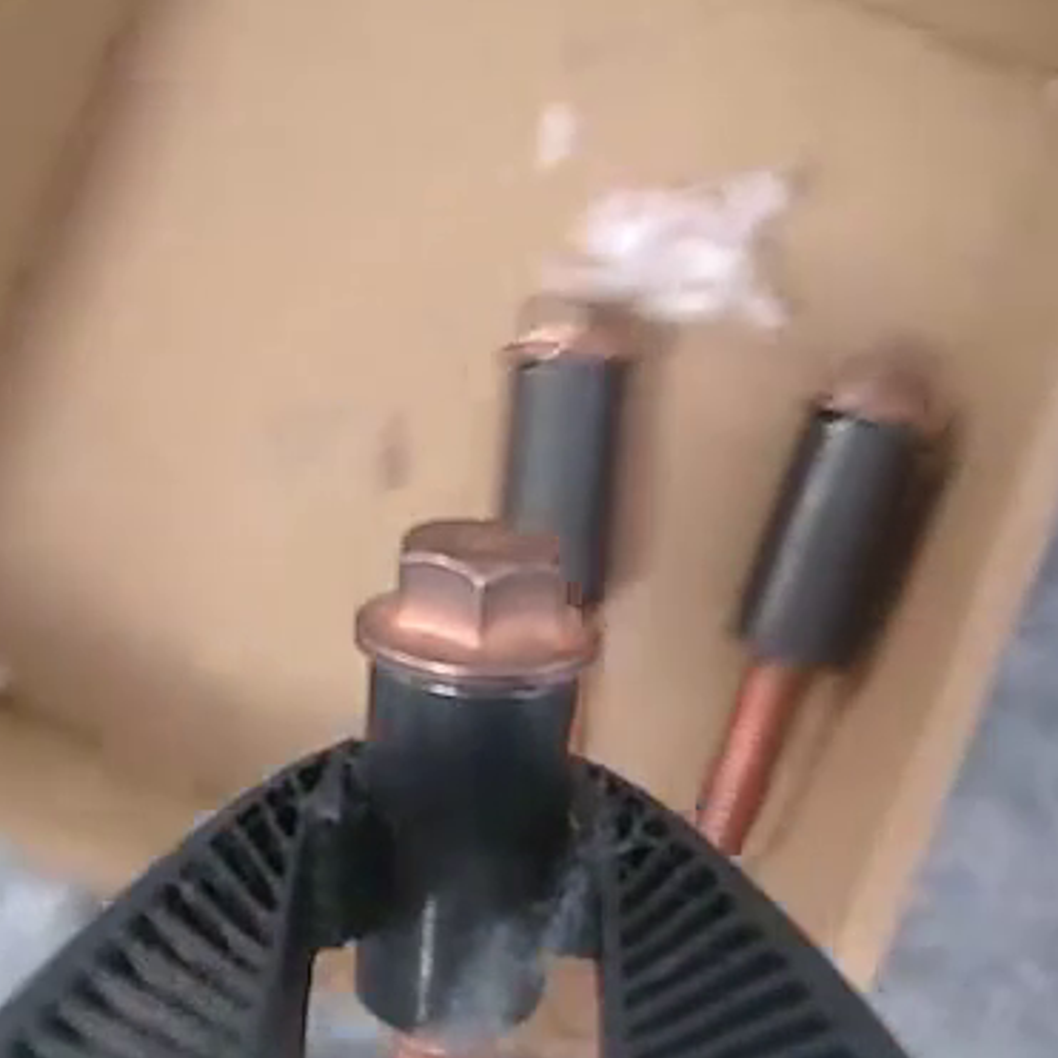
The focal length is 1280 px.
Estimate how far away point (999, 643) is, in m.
0.17
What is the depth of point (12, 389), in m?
0.21
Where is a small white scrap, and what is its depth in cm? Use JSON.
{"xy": [663, 252], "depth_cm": 20.4}
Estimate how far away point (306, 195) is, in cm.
20.8
